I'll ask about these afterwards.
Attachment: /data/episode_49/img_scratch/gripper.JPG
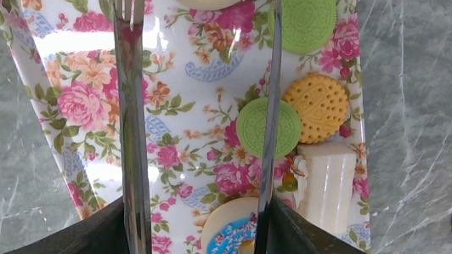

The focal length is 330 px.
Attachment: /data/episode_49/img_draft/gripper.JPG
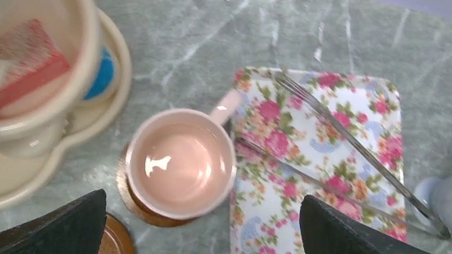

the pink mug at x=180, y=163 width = 3.5 in
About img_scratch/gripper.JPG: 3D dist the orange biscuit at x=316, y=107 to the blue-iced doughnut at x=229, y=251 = 4.7 in
